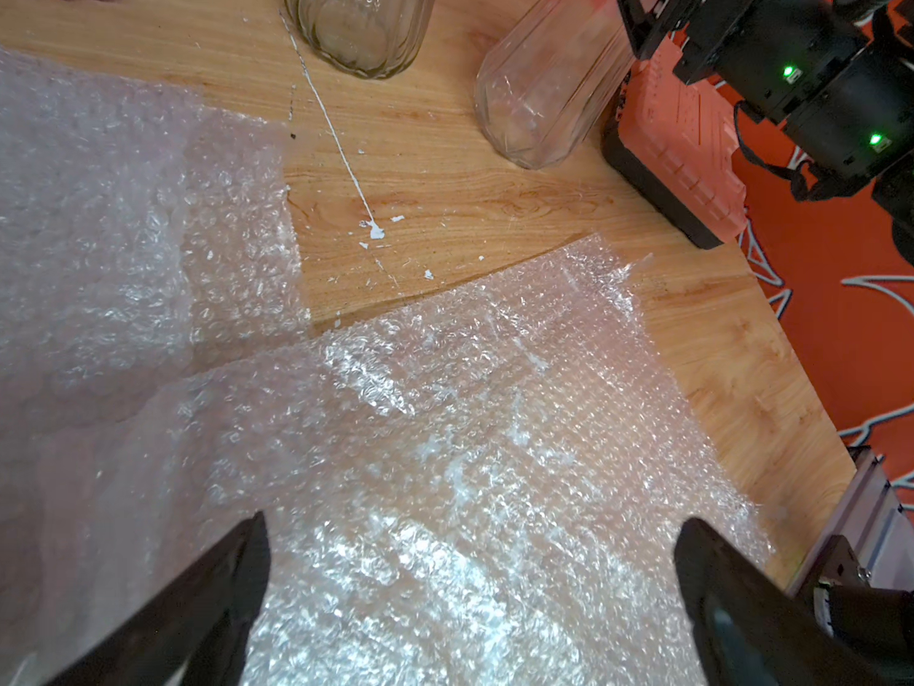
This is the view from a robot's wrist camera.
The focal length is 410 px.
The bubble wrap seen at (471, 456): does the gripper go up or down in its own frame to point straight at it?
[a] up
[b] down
[b] down
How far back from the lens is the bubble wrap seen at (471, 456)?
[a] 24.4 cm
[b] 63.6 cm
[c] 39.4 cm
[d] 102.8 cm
[a] 24.4 cm
